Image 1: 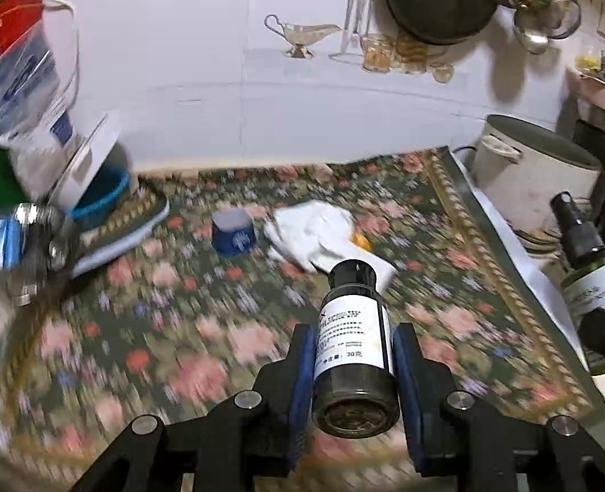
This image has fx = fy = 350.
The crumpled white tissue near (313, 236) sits 0.46 m from the camera.
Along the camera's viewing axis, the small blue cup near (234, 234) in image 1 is 0.48 m out.
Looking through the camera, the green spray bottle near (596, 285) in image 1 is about 0.11 m away.
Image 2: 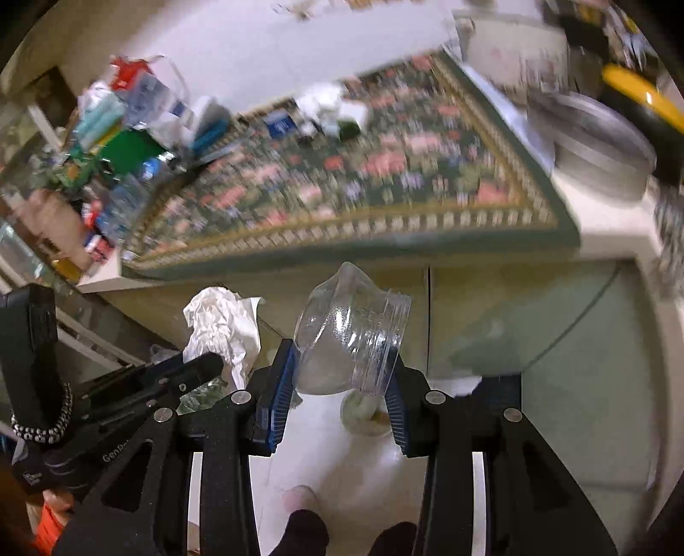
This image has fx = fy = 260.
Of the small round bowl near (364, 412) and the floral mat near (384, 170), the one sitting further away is the small round bowl.
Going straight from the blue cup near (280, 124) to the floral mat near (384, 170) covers 0.32 m.
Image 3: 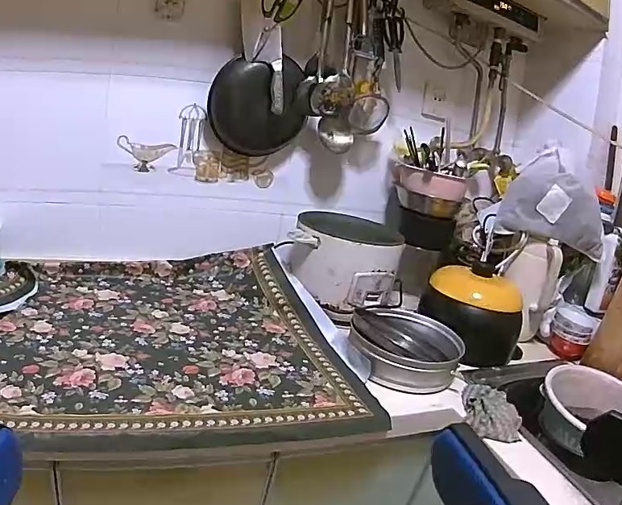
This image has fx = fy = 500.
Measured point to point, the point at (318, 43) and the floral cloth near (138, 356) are 0.76 m apart.
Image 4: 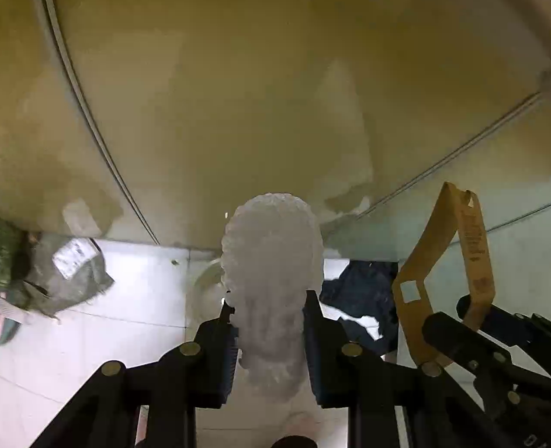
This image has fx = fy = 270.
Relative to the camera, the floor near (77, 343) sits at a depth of 0.51 m.
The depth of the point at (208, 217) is 0.43 m.
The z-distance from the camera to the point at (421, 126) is 0.19 m.
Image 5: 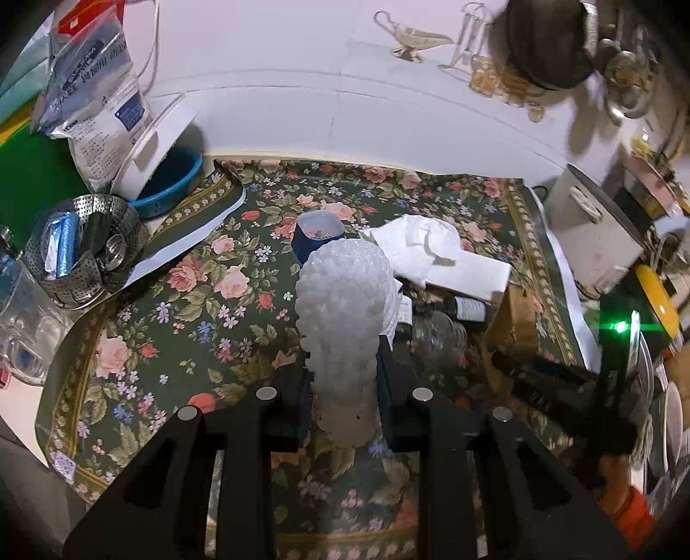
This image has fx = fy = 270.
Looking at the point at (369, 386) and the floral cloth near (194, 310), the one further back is the floral cloth near (194, 310).
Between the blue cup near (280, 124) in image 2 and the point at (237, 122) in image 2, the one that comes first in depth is the blue cup near (280, 124) in image 2.
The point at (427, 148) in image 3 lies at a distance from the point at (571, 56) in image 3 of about 0.57 m.
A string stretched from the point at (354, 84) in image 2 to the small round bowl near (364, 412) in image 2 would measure 1.00 m.
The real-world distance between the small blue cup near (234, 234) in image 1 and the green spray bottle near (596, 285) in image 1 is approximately 0.43 m.
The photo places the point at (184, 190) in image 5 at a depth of 0.34 m.
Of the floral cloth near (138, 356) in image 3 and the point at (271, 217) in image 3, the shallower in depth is the floral cloth near (138, 356) in image 3.
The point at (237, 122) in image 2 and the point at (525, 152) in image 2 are 0.74 m apart.
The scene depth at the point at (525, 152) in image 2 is 0.25 m.
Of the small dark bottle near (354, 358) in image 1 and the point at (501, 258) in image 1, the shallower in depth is the small dark bottle near (354, 358) in image 1.
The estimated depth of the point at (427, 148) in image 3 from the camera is 1.12 m.
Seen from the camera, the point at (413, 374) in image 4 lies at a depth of 0.06 m.
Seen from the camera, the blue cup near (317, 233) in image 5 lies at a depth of 0.31 m.
